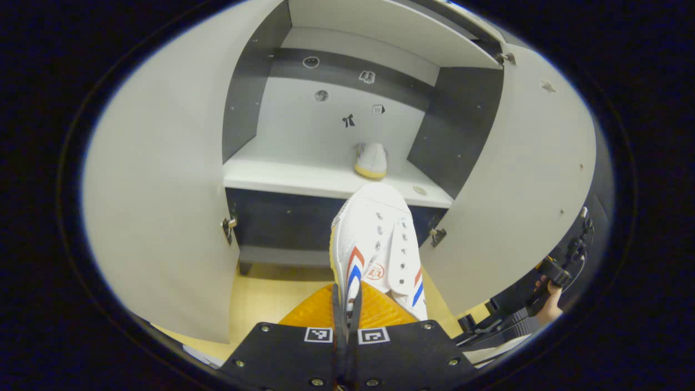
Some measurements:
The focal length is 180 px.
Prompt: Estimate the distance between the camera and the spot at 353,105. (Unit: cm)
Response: 38.9 centimeters

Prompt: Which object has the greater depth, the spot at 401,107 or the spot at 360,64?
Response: the spot at 401,107

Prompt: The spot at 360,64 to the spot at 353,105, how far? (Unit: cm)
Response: 12.8 centimeters

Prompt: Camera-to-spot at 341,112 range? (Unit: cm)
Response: 39.6 centimeters

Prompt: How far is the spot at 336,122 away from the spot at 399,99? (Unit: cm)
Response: 18.4 centimeters

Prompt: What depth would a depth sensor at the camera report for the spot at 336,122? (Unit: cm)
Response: 41.1 centimeters

